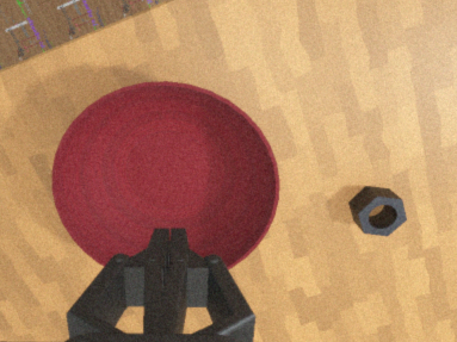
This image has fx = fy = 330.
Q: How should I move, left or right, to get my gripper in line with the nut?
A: right
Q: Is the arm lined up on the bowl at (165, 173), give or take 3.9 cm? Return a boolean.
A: true
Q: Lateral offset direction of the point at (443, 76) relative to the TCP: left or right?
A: right
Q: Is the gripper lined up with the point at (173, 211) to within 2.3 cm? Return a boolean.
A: false
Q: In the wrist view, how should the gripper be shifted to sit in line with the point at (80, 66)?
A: left by 8.1 cm; up by 8.3 cm
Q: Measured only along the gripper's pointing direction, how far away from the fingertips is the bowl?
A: around 12.1 cm
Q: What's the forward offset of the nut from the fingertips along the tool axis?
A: around 11.6 cm
